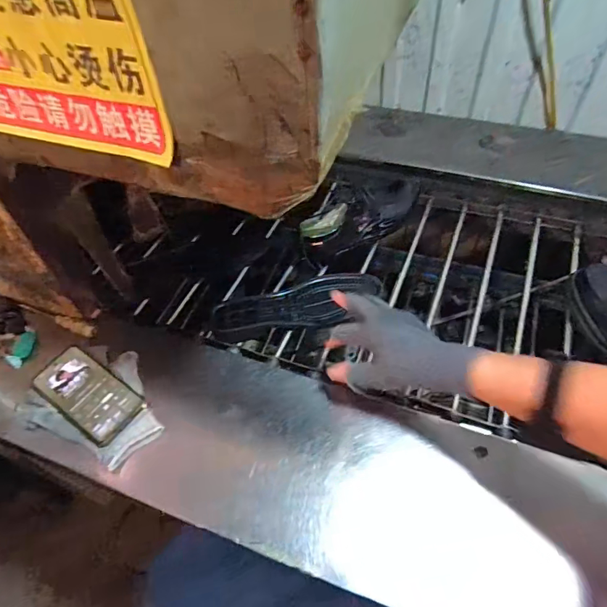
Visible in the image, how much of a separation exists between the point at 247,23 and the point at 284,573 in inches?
19.59

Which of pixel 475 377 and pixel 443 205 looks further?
pixel 443 205

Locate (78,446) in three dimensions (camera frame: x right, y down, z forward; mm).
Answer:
(-280, 177, 562)

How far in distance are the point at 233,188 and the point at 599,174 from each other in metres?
0.773

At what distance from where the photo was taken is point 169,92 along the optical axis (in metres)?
0.310

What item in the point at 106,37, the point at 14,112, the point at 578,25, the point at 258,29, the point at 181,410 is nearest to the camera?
the point at 258,29

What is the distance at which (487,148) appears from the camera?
89.3cm

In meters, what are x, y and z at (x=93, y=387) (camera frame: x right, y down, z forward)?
(-0.284, 0.113, 0.613)

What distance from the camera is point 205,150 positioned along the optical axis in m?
0.336

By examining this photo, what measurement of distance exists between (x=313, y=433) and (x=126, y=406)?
9.69 inches

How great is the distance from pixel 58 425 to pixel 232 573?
291 mm

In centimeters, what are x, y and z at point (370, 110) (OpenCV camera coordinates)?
(14.8, -42.7, 100.0)

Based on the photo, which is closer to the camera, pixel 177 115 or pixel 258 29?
pixel 258 29

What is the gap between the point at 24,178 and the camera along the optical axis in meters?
0.533

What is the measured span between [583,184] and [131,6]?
80.1 cm

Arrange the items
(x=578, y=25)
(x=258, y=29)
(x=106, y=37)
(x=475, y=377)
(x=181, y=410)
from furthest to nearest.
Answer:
1. (x=578, y=25)
2. (x=181, y=410)
3. (x=475, y=377)
4. (x=106, y=37)
5. (x=258, y=29)

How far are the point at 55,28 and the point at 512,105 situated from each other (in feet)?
2.938

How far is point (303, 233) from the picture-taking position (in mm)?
764

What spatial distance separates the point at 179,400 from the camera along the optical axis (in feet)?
2.006

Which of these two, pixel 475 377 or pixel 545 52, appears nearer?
pixel 475 377

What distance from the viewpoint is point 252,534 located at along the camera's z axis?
1.651ft

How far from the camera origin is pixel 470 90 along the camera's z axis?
93.7cm

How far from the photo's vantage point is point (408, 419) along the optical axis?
1.846 ft
